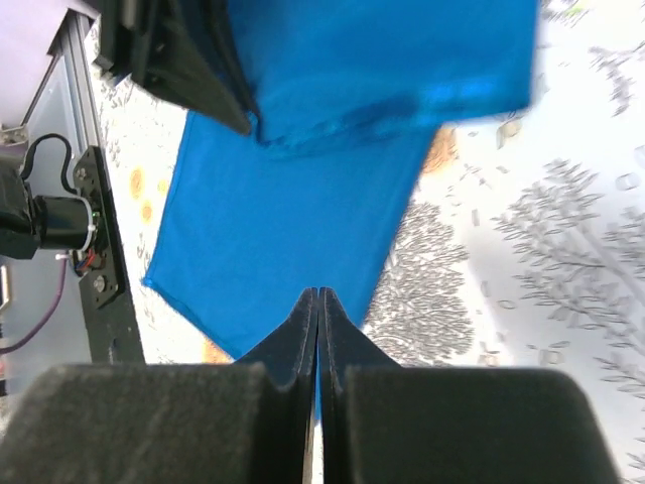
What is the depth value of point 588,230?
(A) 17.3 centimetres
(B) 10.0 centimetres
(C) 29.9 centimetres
(A)
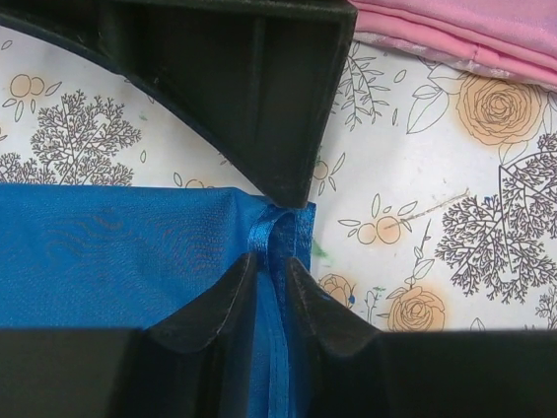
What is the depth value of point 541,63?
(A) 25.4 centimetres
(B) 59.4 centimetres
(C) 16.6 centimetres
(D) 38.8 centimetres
(C)
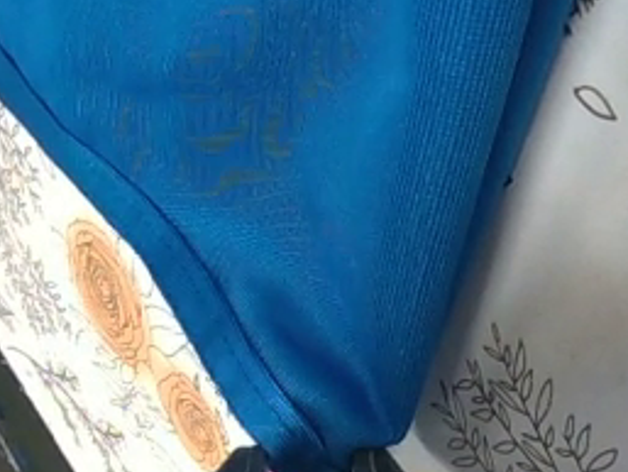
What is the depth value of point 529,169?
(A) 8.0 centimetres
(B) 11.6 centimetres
(B)
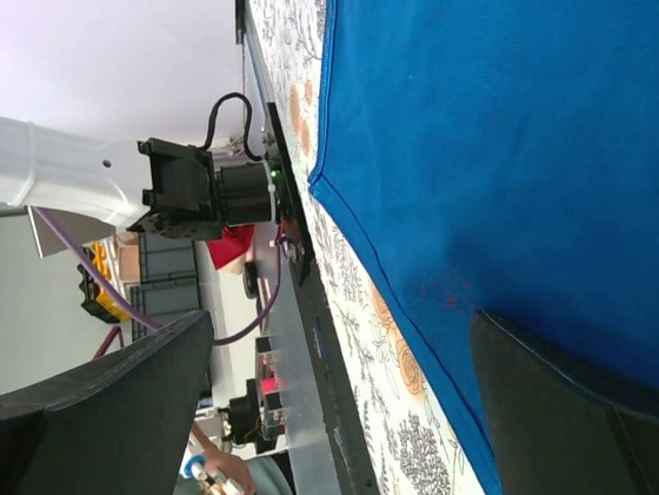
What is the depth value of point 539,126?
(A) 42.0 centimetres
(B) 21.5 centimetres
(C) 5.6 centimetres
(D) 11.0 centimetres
(D)
